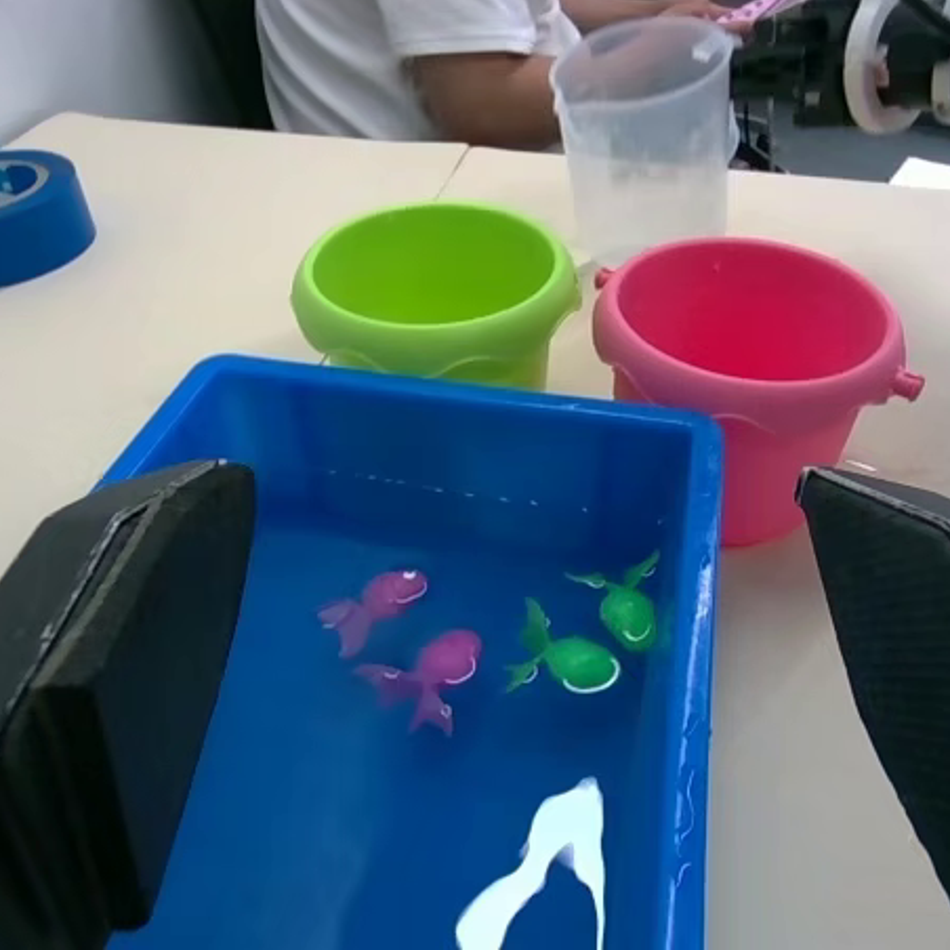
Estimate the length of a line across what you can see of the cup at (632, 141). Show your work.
Physical size ≈ 9.1 cm
Endpoints: (564, 149), (735, 130)
Apparent size = √((735 − 564)² + (149 − 130)²) = 172 px
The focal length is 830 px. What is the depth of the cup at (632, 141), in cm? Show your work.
Distance = focal length × physical size ÷ apparent size = 830 × 9.1 ÷ 172 = 43.9 cm
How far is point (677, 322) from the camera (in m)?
0.371
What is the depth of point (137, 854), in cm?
6.6
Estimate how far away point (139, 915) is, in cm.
6.9
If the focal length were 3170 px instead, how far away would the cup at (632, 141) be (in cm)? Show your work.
Distance = focal length × physical size ÷ apparent size = 3170 × 9.1 ÷ 172 = 167.7 cm
